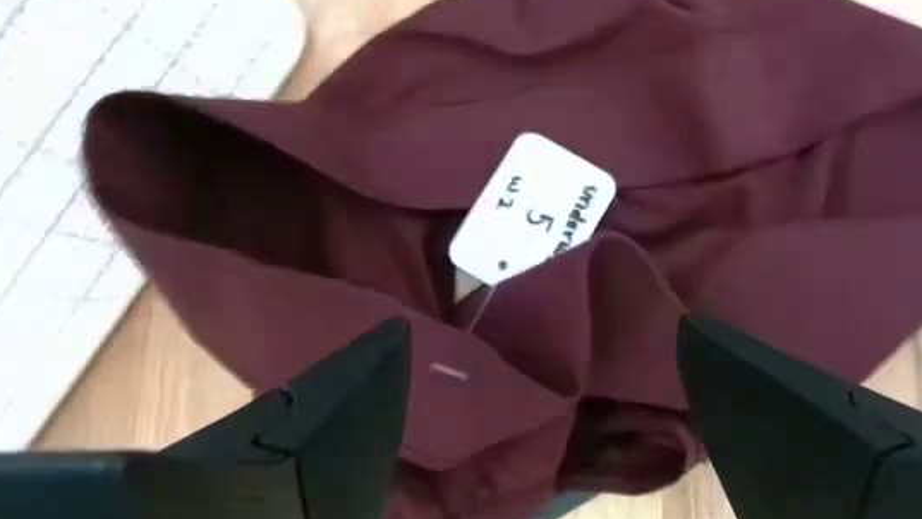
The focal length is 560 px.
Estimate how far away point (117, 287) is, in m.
0.201
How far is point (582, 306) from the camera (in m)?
0.131
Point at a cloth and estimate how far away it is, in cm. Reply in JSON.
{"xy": [799, 128], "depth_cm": 16.5}
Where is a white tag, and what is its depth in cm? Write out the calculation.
Position in the image: (539, 207)
Opposite edges: (490, 284), (573, 155)
Apparent size = sqrt((573 - 490)^2 + (284 - 155)^2) = 153 px
Actual size: about 4.9 cm
Distance = focal length * actual size / apparent size = 560 * 4.9 / 153 = 17.9 cm
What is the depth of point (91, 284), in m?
0.189
